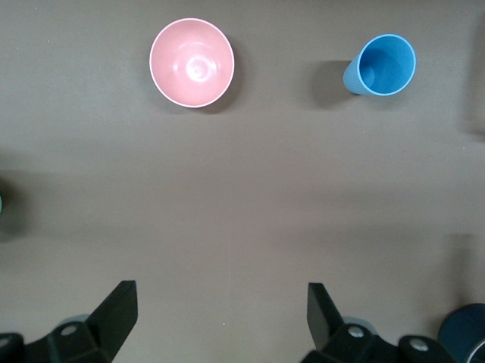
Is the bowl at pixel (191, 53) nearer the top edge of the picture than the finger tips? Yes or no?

Yes

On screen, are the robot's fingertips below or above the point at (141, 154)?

Below

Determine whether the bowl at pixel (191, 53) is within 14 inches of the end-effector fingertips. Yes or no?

No

